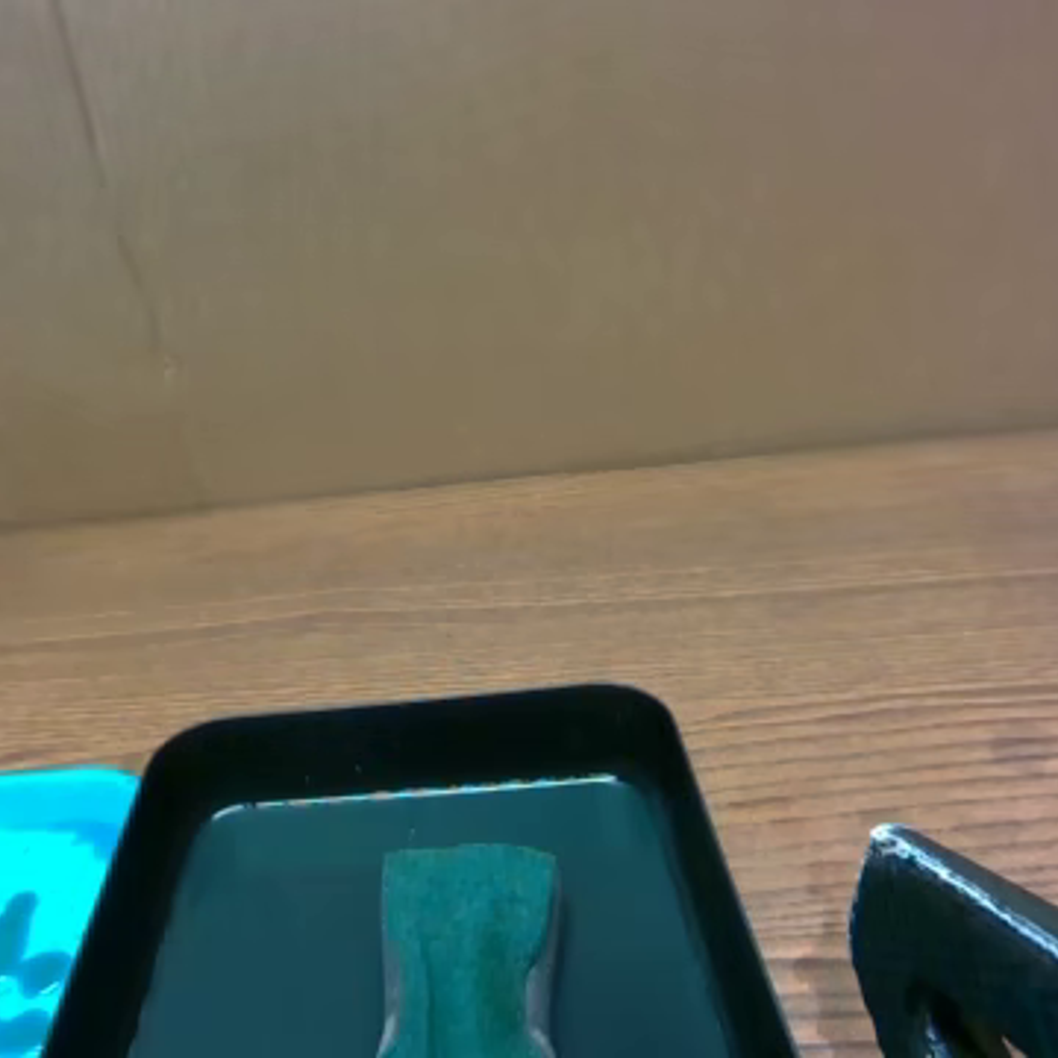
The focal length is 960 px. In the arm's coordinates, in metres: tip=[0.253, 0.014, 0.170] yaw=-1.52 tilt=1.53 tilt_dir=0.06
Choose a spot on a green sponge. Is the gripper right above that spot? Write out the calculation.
Green sponge: at (468, 897)
Going straight down, the gripper lands: below the image
Gap right in the image ≈ 0.002 m
Gap up in the image ≈ 0.136 m
Image right, in the arm's axes = (cos(yaw), sin(yaw)) = (cos(-1.52), sin(-1.52)) = (0.051, -0.999)
Image up, in the arm's axes = (-sin(yaw), cos(yaw)) = (0.999, 0.051)
Move = gap right × image right + gap up × image up = 0.002 × (0.051, -0.999) + 0.136 × (0.999, 0.051) = (0.136, 0.005) m
New position = tip + move = (0.253, 0.014) + (0.136, 0.005) = (0.389, 0.019) m
Distance to move = √(0.136² + 0.005²) = 0.136 m
Lined up (within 0.02 m)? 0.136 ≥ 0.02, so no
